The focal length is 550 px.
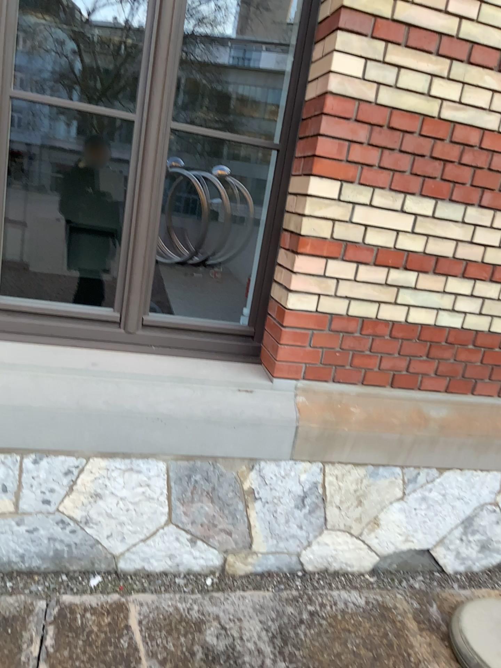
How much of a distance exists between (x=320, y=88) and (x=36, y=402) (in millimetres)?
1516

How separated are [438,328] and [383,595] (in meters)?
1.12

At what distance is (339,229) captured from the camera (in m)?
2.10

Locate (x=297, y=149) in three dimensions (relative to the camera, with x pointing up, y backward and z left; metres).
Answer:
(0.69, -2.16, -0.19)

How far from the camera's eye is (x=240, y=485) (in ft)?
7.17

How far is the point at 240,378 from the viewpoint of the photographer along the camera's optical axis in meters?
2.21

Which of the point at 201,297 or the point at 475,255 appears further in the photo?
the point at 201,297

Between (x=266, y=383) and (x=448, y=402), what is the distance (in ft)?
2.69

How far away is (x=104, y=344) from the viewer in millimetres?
2215

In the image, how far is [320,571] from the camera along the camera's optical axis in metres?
2.36

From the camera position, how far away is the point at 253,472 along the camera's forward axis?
7.15ft

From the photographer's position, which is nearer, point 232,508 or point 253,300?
point 232,508

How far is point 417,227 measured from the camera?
2154 mm

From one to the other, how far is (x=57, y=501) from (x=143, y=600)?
1.59 feet

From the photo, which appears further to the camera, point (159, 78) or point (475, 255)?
point (475, 255)

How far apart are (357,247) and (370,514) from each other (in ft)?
3.71

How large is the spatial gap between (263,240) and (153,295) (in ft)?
1.68

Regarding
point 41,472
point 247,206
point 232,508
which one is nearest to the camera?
point 41,472

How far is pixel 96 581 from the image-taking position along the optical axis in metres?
2.09

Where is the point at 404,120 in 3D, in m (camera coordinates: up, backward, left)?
(0.76, -2.03, -0.57)

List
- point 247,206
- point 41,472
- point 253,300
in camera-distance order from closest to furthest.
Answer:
1. point 41,472
2. point 253,300
3. point 247,206

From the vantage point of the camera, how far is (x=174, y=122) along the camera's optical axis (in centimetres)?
218

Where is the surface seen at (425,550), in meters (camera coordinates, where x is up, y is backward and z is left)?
(-1.01, -2.51, -0.80)
